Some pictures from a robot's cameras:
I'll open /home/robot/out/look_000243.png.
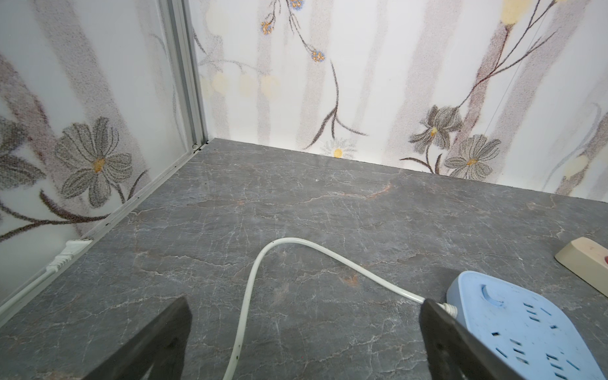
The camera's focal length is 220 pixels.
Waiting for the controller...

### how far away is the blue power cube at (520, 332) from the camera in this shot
17.8 cm

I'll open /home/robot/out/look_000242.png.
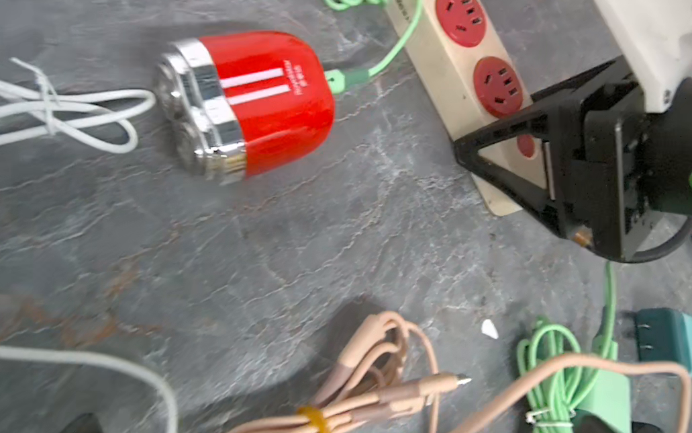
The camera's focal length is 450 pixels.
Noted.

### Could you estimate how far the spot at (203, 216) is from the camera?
18.5 cm

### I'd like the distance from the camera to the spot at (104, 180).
16.9 cm

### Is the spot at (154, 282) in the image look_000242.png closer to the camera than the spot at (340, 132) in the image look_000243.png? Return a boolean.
true

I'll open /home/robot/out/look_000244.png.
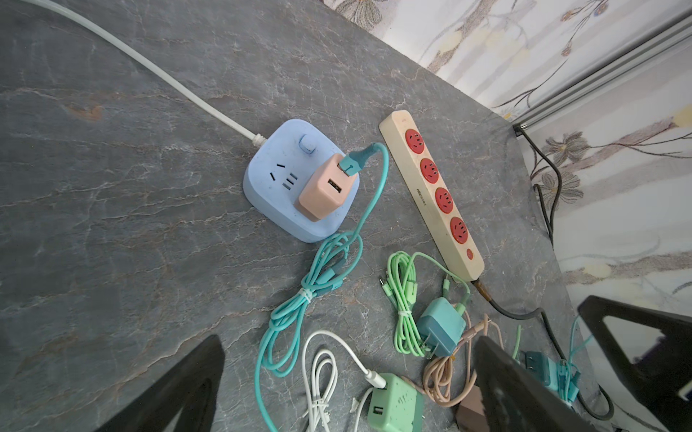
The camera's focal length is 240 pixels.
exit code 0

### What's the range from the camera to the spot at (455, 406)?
28.1 cm

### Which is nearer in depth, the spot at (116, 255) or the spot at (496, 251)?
the spot at (116, 255)

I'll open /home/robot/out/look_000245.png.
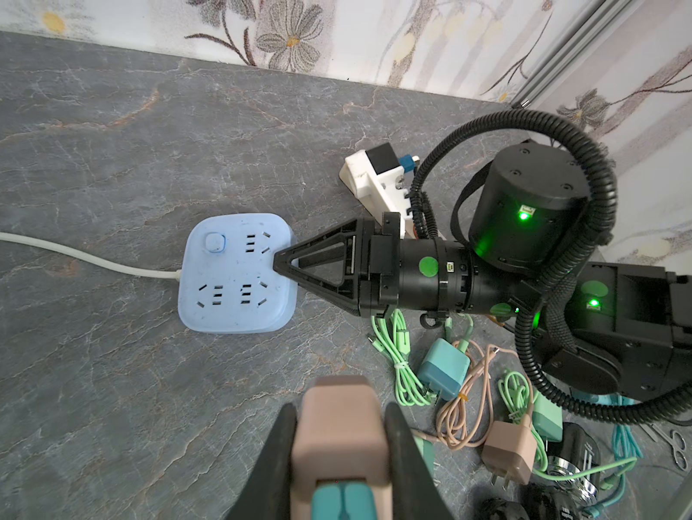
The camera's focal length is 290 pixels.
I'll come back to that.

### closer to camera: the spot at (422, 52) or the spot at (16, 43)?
the spot at (16, 43)

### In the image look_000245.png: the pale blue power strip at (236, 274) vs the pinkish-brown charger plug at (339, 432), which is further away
the pale blue power strip

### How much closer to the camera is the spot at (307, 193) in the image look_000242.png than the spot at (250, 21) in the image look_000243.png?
16.6 cm

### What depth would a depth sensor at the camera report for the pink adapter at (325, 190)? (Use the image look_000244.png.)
17.8 cm

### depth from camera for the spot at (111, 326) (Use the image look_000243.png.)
18.0 cm

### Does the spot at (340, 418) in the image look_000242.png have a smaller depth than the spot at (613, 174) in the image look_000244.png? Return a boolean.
true

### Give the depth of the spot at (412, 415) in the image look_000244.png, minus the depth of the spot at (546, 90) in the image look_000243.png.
-16.6 cm

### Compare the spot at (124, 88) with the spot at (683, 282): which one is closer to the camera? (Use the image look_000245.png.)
the spot at (683, 282)

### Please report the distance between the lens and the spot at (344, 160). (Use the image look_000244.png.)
18.5 cm

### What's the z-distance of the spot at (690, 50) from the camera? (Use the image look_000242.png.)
18.5 cm

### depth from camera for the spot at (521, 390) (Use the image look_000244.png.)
6.9 cm

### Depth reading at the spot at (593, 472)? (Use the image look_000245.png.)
29.5 cm

